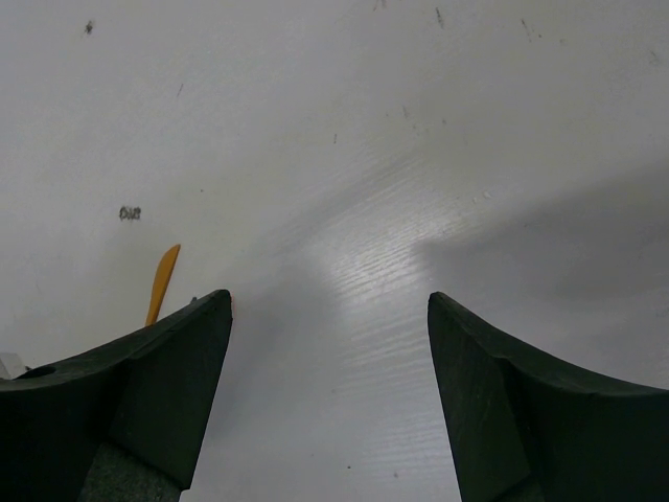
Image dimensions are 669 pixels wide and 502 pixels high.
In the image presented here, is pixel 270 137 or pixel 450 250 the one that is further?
pixel 270 137

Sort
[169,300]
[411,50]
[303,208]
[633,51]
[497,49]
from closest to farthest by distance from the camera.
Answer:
[633,51] < [497,49] < [411,50] < [303,208] < [169,300]

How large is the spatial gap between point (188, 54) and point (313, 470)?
0.312m

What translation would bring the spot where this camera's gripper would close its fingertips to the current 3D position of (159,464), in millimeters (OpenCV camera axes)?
(-36, 31, -56)

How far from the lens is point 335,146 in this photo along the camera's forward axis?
0.253 metres

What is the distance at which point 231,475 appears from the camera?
317 millimetres

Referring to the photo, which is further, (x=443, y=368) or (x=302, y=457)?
(x=302, y=457)

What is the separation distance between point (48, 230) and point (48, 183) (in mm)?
47

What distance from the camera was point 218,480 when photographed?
12.76 inches

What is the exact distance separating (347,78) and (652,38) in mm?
149

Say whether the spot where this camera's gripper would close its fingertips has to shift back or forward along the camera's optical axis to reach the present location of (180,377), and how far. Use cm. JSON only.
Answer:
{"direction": "back", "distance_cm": 4.5}

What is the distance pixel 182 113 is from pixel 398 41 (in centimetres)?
17.5

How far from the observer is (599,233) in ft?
0.627

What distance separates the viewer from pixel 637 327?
18.7 cm

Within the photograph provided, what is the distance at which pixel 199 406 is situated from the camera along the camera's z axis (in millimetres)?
117

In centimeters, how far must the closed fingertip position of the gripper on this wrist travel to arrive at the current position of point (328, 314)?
11.8

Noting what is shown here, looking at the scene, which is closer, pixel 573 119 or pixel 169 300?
pixel 573 119

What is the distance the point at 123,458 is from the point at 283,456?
0.239 m

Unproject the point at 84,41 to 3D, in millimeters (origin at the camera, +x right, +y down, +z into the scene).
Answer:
(-230, -183, 360)

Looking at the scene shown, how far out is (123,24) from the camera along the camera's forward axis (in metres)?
0.334

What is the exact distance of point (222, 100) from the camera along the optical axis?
0.958 ft

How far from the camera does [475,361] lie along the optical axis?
0.096m

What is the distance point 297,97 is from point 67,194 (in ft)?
0.891

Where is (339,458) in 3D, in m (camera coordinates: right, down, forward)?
(-0.003, 0.139, 0.269)

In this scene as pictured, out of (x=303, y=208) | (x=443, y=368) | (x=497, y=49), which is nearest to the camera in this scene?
(x=443, y=368)

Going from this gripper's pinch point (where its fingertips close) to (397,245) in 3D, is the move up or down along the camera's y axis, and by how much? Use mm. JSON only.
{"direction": "up", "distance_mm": 21}

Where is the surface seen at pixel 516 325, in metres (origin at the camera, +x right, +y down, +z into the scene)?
(0.090, 0.040, 0.211)
